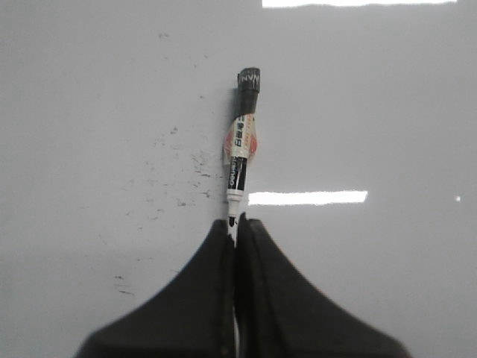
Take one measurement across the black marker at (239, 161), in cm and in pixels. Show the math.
True size ≈ 13.0 cm
Edge pixels: (236, 217), (245, 68)
Size in the image = √((245 - 236)² + (217 - 68)²) = 149 px
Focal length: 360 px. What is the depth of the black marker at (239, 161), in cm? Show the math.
Distance = focal length · true size / size in the image = 360 · 13.0 / 149 = 31.4 cm
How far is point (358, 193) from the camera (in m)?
0.337
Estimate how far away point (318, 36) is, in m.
0.358
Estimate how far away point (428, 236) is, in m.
0.332
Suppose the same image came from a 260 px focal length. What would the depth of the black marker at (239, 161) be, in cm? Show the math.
Distance = focal length · true size / size in the image = 260 · 13.0 / 149 = 22.7 cm
